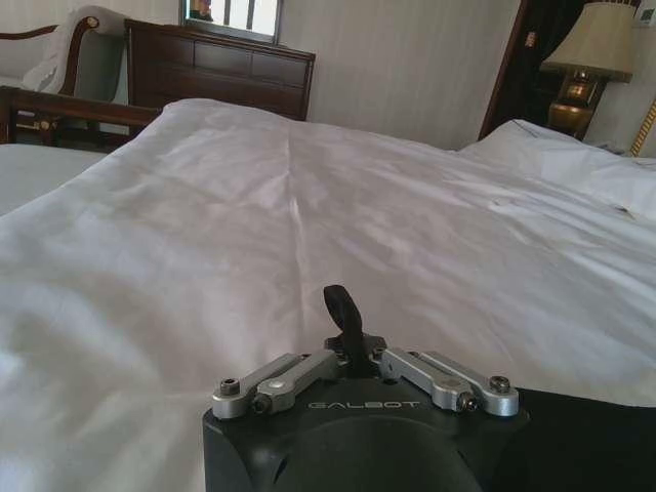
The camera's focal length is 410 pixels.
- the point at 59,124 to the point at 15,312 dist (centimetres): 290
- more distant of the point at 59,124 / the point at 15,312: point at 59,124
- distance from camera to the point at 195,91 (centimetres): 259
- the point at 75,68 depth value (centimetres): 222
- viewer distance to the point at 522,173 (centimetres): 116
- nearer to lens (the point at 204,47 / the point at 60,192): point at 60,192
